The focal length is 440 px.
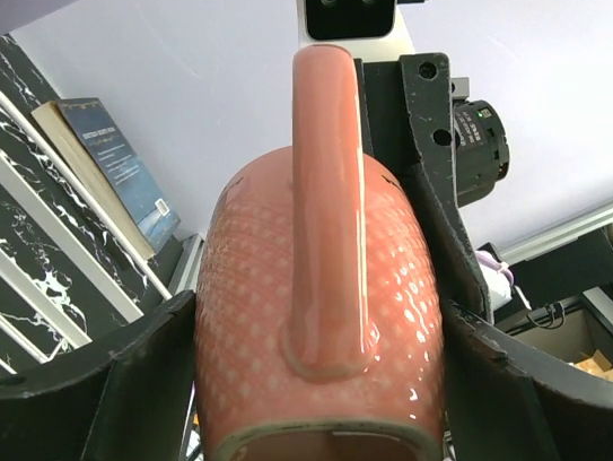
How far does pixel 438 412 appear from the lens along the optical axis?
0.290ft

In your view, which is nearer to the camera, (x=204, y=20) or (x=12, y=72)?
(x=12, y=72)

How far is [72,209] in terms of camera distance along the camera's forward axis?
50.2 centimetres

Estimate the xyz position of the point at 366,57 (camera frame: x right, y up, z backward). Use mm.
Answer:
(28, 81, -207)

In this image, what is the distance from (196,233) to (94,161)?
0.823ft

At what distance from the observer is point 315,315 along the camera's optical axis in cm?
7.9

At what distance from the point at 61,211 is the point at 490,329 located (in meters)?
0.49

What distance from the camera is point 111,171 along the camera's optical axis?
568mm

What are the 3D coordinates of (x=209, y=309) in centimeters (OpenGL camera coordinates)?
(-2.2, -1.8, -10.2)

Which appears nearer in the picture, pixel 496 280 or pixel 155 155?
pixel 496 280

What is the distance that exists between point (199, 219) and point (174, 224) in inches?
3.00

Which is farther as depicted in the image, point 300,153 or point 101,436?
point 300,153

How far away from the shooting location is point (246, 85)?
2.146ft

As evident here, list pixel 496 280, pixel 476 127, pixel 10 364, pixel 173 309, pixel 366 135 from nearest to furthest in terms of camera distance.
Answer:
pixel 173 309 < pixel 366 135 < pixel 476 127 < pixel 10 364 < pixel 496 280

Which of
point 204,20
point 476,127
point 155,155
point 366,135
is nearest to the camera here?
point 366,135

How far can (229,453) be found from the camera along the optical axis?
0.266 ft

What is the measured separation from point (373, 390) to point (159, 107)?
0.66 m

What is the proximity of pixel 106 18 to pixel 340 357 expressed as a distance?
2.196 feet

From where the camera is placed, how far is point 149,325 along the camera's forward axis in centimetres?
10.9

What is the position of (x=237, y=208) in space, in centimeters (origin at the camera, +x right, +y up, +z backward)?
(-1.7, 0.6, -11.4)

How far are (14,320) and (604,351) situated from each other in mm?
4028

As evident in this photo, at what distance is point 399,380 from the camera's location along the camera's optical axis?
84mm

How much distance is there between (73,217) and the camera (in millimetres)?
498
